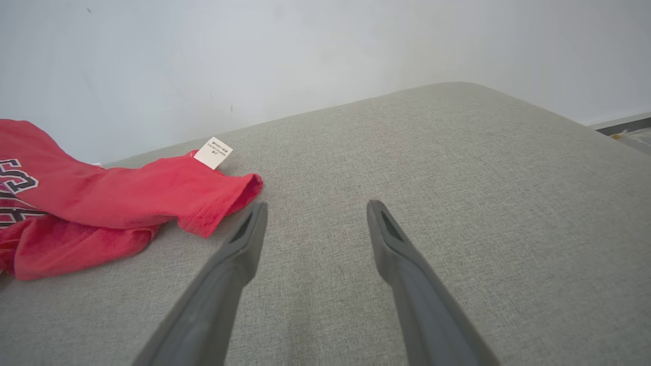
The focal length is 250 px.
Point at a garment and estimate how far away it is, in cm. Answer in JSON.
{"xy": [107, 205], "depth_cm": 20.7}
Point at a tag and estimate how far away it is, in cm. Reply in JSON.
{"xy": [215, 150], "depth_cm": 25.8}
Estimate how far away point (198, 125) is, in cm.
58.5
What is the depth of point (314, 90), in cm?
57.1
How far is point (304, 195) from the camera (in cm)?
23.4
